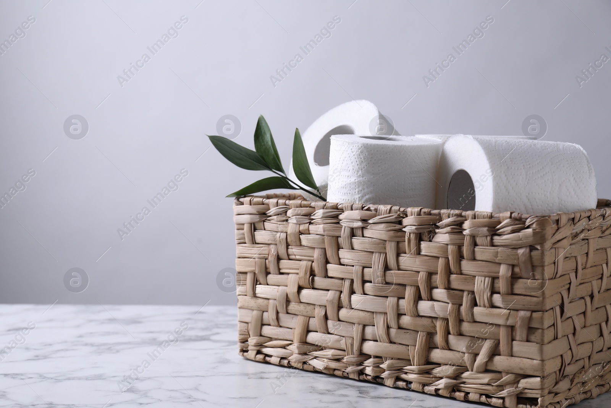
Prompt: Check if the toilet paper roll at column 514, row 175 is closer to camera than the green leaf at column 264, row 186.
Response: Yes

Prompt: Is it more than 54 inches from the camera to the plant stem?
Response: No

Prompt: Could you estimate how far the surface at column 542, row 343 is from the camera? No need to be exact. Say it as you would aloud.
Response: Twenty-six inches

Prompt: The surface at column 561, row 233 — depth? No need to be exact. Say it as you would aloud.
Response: Twenty-six inches

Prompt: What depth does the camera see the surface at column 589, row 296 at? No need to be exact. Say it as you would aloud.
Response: Twenty-eight inches

